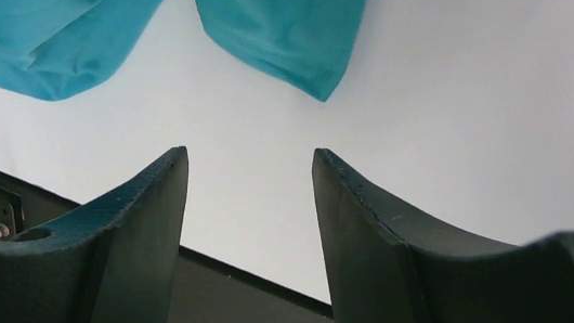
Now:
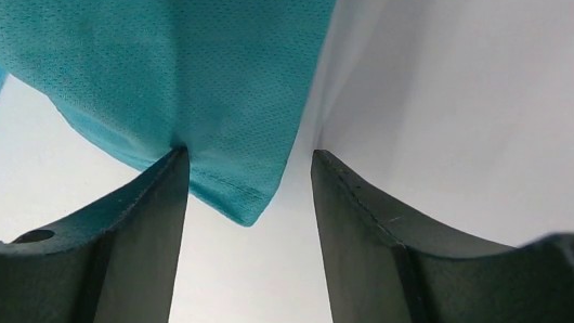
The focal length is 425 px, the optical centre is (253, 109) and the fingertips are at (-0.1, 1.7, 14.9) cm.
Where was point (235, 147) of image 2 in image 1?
[320, 33]
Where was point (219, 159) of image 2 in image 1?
[307, 47]
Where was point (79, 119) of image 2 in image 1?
[221, 12]
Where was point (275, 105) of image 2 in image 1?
out of view
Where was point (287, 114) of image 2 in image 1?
[355, 6]
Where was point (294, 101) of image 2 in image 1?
out of view
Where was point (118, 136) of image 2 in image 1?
[253, 19]
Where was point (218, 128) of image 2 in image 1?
[313, 15]
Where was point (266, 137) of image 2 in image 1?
[341, 23]
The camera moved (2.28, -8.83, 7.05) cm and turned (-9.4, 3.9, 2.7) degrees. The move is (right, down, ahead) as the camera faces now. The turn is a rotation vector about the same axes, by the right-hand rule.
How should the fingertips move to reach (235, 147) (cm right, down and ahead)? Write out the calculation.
Match in image 1: (320, 33)
Lens distortion: small
Corrected for the turn = (320, 33) rotated by (9.4, -3.9, -2.7) degrees = (287, -43)
Parallax in y = -43 - 147 = -190 px
Pixels from centre = -43 - 109 = -152 px
Depth = (focal length * move down - pixels from centre * move ahead) / parallax = (425 * (-8.83) - (-152) * 7.05) / (-190) = (-3752.75 - (-1071.6)) / (-190) = -2681.15 / (-190) = 14.1 cm
Right of the camera = (x - centre x) * depth / focal length = (235 - 253) * 14.1 / 425 = -0.6 cm
Down from the camera = (y - centre y) * depth / focal length = (147 - 109) * 14.1 / 425 = 1.3 cm
From the fingertips = (right, down, depth) - fingertips = (-0.6, 1.3, 14.1) - (-0.1, 1.7, 14.9) = (-0.5, -0.4, -0.8) cm
Between the fingers? yes
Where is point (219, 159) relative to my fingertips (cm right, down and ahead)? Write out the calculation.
Match in image 1: (307, 47)
Lens distortion: small
Corrected for the turn = (307, 47) rotated by (9.4, -3.9, -2.7) degrees = (275, -28)
Parallax in y = -28 - 159 = -187 px
Pixels from centre = -28 - 109 = -137 px
Depth = (focal length * move down - pixels from centre * move ahead) / parallax = (425 * (-8.83) - (-137) * 7.05) / (-187) = (-3752.75 - (-965.85)) / (-187) = -2786.9 / (-187) = 14.9 cm
Right of the camera = (x - centre x) * depth / focal length = (219 - 253) * 14.9 / 425 = -1.2 cm
Down from the camera = (y - centre y) * depth / focal length = (159 - 109) * 14.9 / 425 = 1.8 cm
From the fingertips = (right, down, depth) - fingertips = (-1.2, 1.8, 14.9) - (-0.1, 1.7, 14.9) = (-1.1, 0.1, 0.0) cm
Between the fingers? yes
